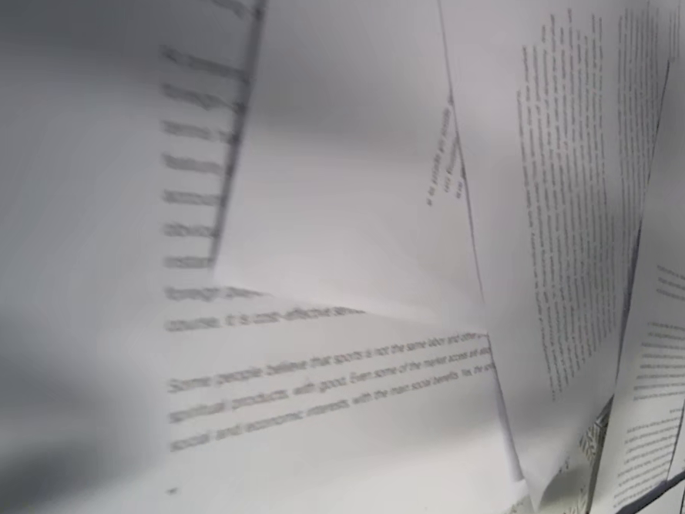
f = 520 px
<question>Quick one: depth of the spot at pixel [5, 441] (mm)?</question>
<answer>From the viewpoint of this photo, the spot at pixel [5, 441] is 104 millimetres away.</answer>
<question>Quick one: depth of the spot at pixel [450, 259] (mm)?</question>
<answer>From the viewpoint of this photo, the spot at pixel [450, 259] is 172 millimetres away.</answer>
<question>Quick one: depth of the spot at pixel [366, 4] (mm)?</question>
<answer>From the viewpoint of this photo, the spot at pixel [366, 4] is 144 millimetres away.</answer>
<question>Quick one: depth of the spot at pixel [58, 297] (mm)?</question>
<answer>From the viewpoint of this photo, the spot at pixel [58, 297] is 108 millimetres away.</answer>
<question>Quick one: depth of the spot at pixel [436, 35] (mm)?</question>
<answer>From the viewpoint of this photo, the spot at pixel [436, 35] is 160 millimetres away.</answer>
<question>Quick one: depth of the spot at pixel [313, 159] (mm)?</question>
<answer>From the viewpoint of this photo, the spot at pixel [313, 159] is 138 millimetres away.</answer>
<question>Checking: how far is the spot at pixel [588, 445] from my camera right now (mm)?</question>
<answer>The range from the camera to the spot at pixel [588, 445] is 255 millimetres.</answer>
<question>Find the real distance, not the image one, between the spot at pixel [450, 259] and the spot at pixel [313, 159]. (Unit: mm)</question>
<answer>Measured point to point, the spot at pixel [450, 259] and the spot at pixel [313, 159] are 59 millimetres apart.</answer>
